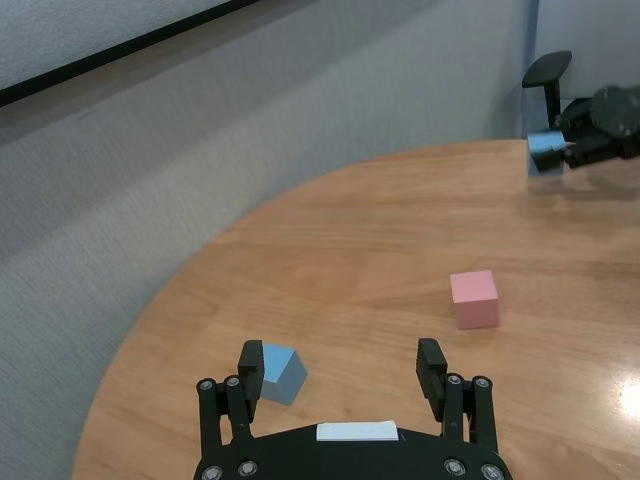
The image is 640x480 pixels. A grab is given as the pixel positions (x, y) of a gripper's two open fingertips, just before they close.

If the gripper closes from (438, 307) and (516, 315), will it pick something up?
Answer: Yes

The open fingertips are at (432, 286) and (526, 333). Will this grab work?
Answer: Yes

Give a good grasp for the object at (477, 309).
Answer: [[440, 311], [512, 304]]

